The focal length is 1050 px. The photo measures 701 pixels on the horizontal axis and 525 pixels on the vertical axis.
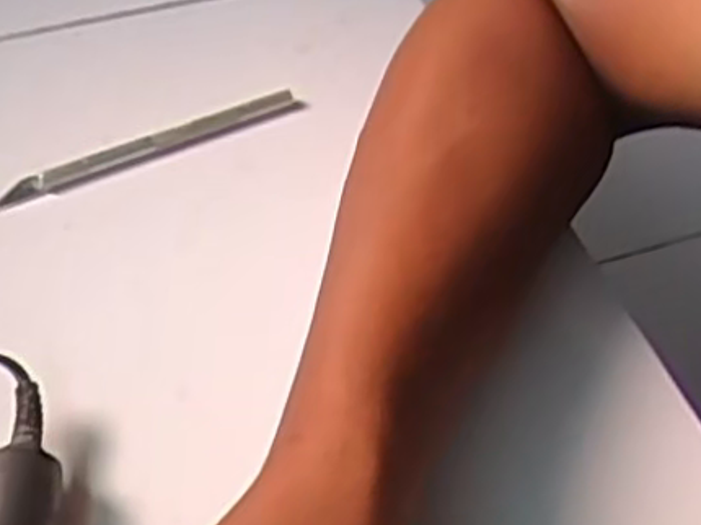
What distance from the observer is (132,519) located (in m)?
0.347

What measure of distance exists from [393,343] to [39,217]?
20.1cm

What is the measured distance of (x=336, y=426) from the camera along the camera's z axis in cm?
28.4

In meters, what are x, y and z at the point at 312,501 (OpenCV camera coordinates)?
(-0.010, 0.060, 0.267)

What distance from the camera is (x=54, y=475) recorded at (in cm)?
33.3

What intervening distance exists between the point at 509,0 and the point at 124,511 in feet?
0.742

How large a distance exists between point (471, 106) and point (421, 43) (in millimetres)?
39

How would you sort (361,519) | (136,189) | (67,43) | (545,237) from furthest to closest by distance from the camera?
(67,43) → (136,189) → (545,237) → (361,519)

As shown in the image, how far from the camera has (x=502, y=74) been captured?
0.368 meters

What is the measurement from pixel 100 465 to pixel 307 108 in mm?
194

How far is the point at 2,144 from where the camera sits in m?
0.508

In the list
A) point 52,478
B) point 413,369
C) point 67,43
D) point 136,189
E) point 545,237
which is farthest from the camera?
point 67,43

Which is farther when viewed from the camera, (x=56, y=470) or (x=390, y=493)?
(x=56, y=470)

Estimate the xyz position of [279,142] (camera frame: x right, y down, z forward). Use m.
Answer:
(-0.032, -0.054, 0.469)

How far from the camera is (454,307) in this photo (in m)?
0.323

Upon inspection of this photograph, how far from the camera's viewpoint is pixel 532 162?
366mm

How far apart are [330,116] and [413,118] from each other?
0.381 feet

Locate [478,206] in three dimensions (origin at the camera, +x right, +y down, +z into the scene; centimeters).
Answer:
(4.2, -1.9, 34.5)

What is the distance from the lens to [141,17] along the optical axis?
20.82 inches

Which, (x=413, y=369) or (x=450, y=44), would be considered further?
(x=450, y=44)

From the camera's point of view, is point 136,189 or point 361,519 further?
point 136,189

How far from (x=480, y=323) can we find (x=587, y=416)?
2.41 inches

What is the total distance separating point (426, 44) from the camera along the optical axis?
14.99 inches
